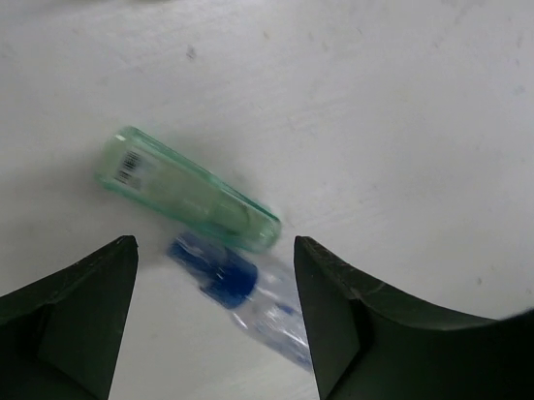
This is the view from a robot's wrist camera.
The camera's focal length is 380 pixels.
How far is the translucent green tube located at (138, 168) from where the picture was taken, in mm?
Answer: about 161 millimeters
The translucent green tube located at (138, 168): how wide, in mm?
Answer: about 25 millimeters
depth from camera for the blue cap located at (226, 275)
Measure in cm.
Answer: about 15.2 centimeters
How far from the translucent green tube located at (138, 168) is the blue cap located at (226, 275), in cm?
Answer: about 5.8 centimeters
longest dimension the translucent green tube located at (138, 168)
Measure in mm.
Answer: about 88 millimeters
